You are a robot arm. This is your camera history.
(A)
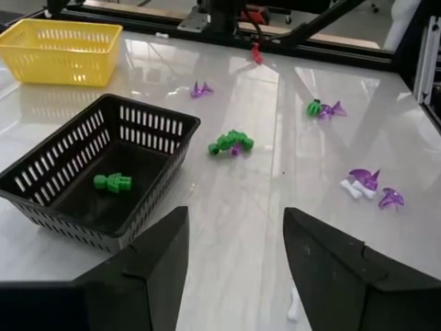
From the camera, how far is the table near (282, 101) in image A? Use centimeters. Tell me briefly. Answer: Somewhere near 45.2 centimeters.
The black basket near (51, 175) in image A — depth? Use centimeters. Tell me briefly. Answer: Around 25.7 centimeters.
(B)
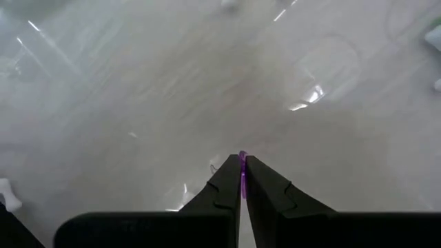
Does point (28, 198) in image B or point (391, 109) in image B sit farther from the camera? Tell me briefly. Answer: The more distant is point (28, 198) in image B.
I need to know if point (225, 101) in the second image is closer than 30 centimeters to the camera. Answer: yes
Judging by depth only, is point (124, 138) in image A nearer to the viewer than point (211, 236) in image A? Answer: no
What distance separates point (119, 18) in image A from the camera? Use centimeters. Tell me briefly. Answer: About 61.3 centimeters from the camera.
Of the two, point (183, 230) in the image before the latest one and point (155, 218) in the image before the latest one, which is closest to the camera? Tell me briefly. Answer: Point (183, 230) in the image before the latest one is closest.
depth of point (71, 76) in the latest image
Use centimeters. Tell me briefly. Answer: Somewhere near 14.6 centimeters.
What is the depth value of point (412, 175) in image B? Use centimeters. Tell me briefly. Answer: Roughly 12.6 centimeters.
